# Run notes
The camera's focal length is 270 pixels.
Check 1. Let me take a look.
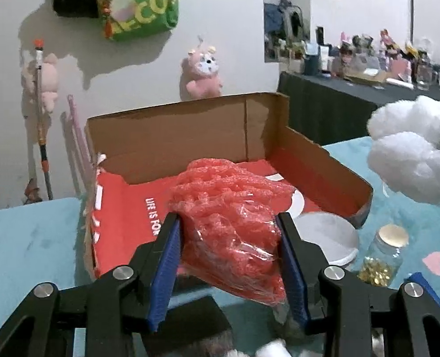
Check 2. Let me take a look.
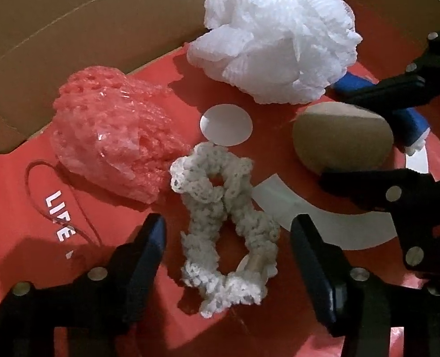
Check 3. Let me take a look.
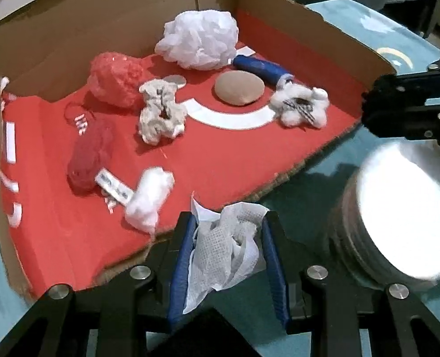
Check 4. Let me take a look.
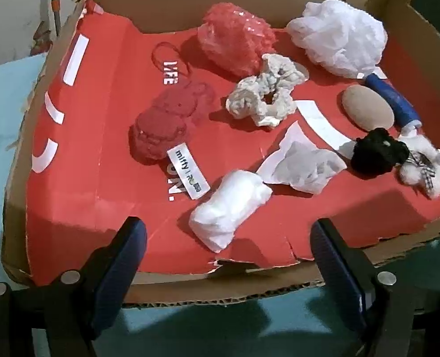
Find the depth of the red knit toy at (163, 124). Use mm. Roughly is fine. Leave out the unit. 170
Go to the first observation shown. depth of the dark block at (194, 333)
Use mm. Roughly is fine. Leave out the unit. 183
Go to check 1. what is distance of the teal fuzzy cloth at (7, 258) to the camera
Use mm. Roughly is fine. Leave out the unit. 312
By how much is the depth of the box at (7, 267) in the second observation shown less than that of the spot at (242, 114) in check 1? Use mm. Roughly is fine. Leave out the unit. 377
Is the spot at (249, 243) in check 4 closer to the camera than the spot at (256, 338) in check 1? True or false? true
